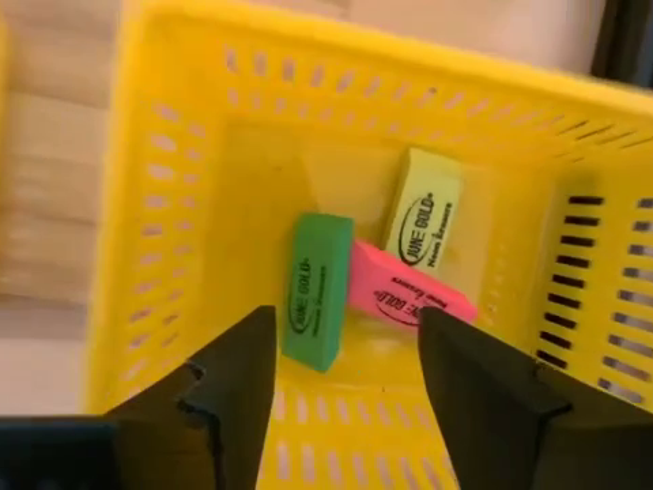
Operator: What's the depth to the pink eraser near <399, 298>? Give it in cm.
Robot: 14.2 cm
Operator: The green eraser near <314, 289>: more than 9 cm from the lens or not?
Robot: Yes
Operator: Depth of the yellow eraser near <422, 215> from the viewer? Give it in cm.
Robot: 15.1 cm
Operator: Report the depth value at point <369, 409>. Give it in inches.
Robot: 6.0 in
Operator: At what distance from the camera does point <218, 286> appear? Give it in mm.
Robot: 149 mm
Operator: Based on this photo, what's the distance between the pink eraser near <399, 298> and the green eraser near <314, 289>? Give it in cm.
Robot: 2.7 cm
